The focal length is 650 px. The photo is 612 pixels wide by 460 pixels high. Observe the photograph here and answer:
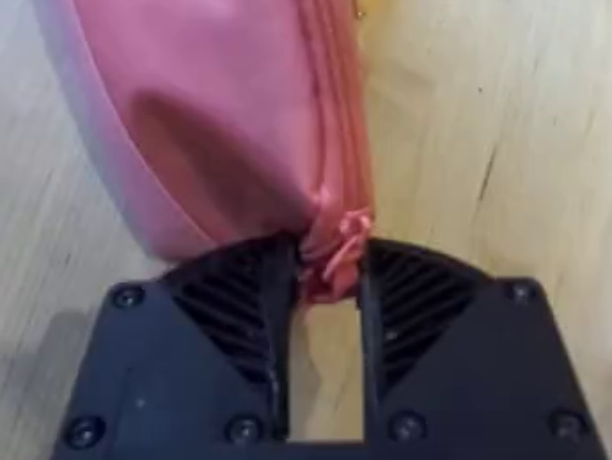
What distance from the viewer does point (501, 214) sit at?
31.7 cm

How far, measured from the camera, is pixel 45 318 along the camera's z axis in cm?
21.7

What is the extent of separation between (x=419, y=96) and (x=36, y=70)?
0.163 metres

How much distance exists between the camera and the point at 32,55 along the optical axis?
218 mm

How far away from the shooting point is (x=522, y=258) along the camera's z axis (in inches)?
12.71

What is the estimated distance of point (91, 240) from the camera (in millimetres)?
225

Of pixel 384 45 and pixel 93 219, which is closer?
pixel 93 219

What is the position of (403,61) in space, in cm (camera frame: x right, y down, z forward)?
(4.4, -7.7, 29.2)

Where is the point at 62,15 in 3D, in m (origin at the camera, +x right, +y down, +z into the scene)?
(-0.084, -0.074, 0.224)

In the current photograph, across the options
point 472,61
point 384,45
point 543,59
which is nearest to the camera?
point 384,45

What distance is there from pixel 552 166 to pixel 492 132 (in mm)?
45

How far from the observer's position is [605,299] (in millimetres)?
352

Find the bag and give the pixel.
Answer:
(208, 77)

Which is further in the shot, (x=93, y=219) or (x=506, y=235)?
(x=506, y=235)

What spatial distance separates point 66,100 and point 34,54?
0.018m

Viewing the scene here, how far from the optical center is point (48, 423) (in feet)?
0.710

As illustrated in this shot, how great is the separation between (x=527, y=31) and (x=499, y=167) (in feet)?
0.251

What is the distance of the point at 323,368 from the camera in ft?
0.872
